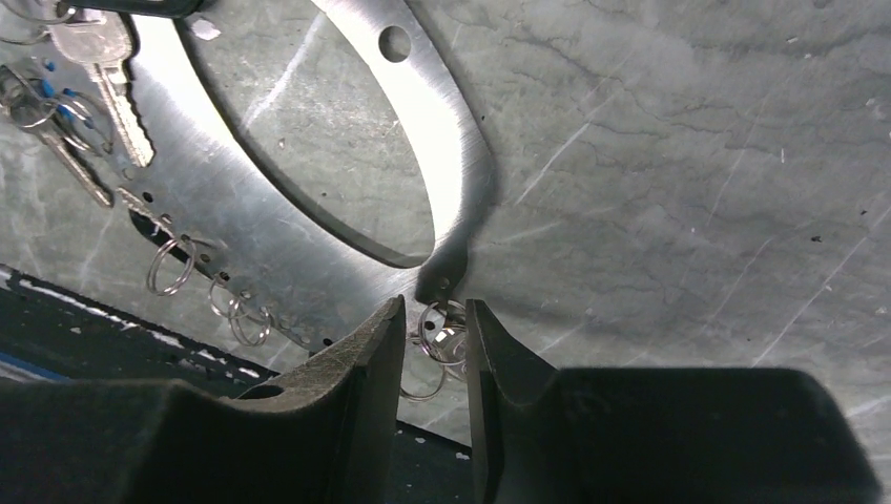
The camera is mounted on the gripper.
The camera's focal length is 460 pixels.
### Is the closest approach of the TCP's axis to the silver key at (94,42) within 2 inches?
no

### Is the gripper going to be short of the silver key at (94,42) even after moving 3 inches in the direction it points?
no

